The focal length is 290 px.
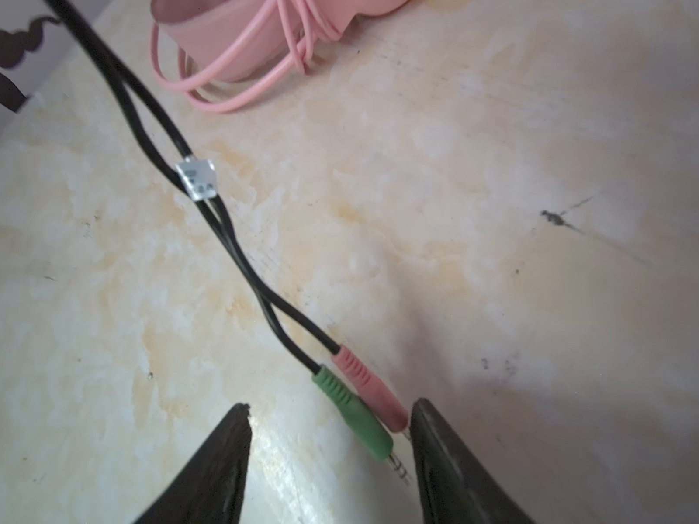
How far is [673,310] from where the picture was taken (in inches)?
4.00

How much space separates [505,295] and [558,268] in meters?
0.02

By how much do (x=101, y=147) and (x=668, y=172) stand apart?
368 millimetres

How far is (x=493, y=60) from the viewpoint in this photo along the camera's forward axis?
146mm

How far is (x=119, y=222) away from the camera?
0.674 feet

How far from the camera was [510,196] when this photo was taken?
0.13m

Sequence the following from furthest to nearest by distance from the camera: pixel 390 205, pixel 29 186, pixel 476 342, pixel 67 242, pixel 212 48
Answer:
pixel 29 186 > pixel 67 242 > pixel 212 48 > pixel 390 205 > pixel 476 342

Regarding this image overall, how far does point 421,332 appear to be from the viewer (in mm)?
122

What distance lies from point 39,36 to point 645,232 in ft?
2.11

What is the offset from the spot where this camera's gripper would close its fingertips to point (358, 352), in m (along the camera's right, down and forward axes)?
(0.011, -0.010, 0.031)

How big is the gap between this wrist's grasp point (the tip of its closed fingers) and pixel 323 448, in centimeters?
3.5

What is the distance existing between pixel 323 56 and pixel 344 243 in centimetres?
12.5

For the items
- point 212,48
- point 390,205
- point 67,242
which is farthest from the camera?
point 67,242

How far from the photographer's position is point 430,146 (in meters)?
0.14

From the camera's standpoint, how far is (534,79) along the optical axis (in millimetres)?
137

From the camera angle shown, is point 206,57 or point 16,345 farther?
point 16,345

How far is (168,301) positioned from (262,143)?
0.11 meters

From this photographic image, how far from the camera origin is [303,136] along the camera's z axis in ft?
0.56

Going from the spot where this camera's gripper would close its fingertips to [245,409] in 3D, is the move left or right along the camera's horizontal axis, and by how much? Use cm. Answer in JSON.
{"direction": "left", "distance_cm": 2.4}

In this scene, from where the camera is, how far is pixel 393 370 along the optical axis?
0.398ft

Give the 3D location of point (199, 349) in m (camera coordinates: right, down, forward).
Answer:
(-0.080, 0.043, 0.153)

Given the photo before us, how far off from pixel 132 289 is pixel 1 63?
451 millimetres

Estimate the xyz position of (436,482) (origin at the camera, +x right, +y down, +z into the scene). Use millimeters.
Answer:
(23, 55, 82)

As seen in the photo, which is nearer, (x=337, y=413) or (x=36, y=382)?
(x=337, y=413)

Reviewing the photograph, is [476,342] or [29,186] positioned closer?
[476,342]

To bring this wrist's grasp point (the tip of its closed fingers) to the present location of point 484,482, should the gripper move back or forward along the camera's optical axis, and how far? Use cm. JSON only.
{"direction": "back", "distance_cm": 3.0}

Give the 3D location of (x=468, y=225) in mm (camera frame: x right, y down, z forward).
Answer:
(50, -15, 128)
